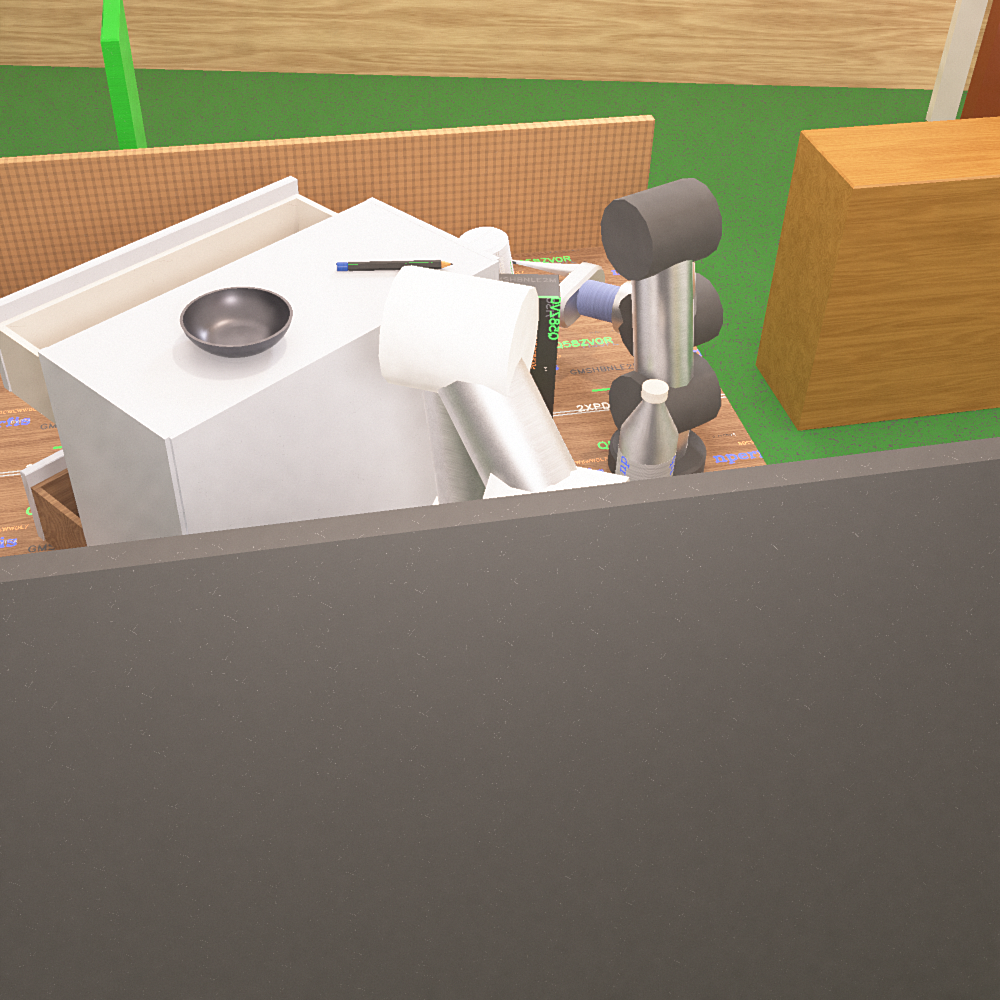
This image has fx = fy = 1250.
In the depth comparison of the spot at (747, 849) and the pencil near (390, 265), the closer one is the spot at (747, 849).
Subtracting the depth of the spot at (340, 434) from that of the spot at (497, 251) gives 50.5 cm.
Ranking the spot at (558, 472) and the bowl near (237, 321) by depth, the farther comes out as the bowl near (237, 321).
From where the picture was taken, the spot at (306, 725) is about 77.5 cm away.
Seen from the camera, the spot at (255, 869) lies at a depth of 86.1 cm.
